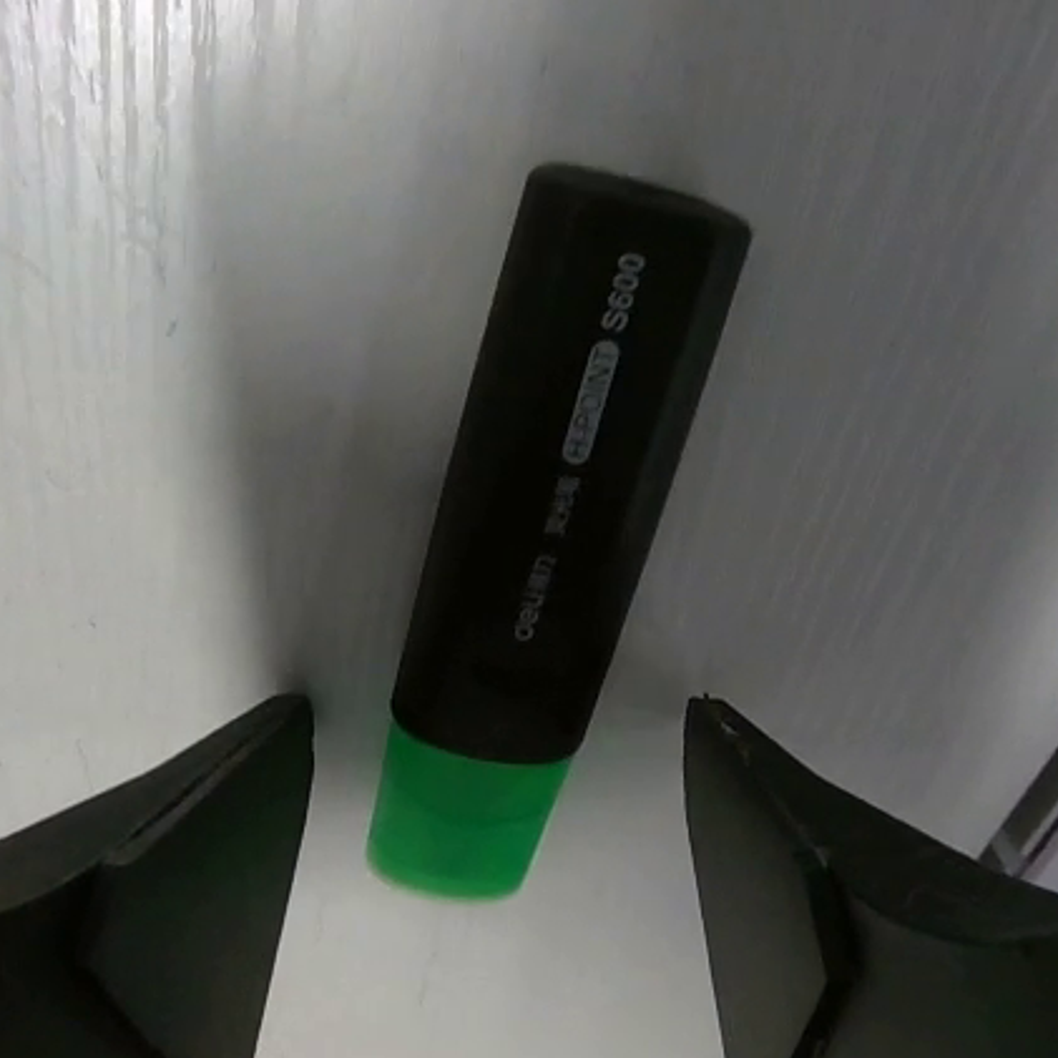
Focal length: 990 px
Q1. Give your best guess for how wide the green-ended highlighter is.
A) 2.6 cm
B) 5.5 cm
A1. A

